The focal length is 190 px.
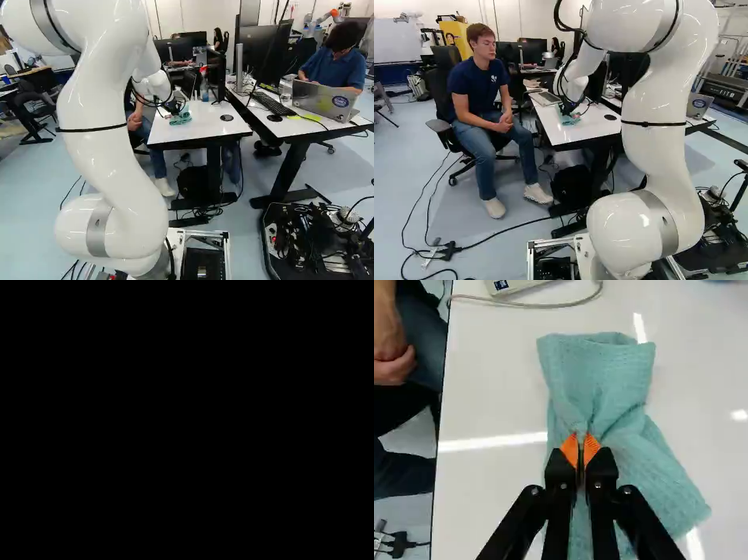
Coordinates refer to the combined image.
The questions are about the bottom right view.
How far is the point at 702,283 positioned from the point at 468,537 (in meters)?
0.459

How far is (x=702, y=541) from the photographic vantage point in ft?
0.602

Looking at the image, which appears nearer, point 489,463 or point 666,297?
point 489,463

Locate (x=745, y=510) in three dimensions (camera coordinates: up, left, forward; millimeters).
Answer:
(-97, -196, 185)

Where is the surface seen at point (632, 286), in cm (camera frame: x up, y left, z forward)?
(20.5, -10.9, 26.9)

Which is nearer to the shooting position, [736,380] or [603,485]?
[603,485]

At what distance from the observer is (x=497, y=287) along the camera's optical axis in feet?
0.897

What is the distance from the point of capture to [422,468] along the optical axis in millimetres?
700

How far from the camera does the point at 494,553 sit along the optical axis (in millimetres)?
96

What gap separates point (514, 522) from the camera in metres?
0.110

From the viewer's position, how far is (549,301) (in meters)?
0.274

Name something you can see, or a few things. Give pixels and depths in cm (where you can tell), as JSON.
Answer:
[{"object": "cable", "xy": [536, 306]}, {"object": "green towel", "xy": [631, 468], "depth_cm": 18.1}]

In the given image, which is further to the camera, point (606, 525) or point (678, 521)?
point (678, 521)

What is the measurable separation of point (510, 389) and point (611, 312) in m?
0.181

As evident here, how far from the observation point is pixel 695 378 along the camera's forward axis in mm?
225

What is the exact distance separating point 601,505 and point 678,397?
180 mm

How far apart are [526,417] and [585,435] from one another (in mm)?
82

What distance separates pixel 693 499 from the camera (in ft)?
0.597
